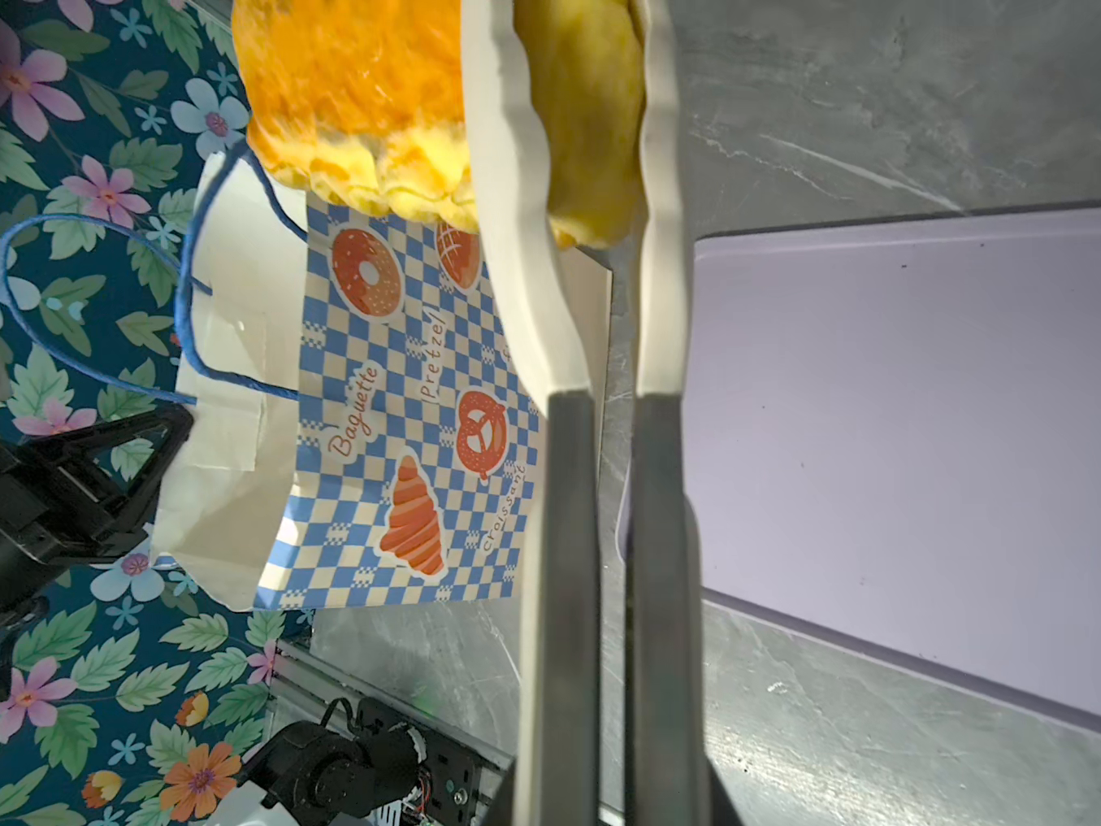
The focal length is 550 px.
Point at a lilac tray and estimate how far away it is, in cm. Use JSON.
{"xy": [1012, 421], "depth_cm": 32.8}
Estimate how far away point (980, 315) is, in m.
0.344
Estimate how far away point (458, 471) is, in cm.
34.9
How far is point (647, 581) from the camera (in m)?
0.068
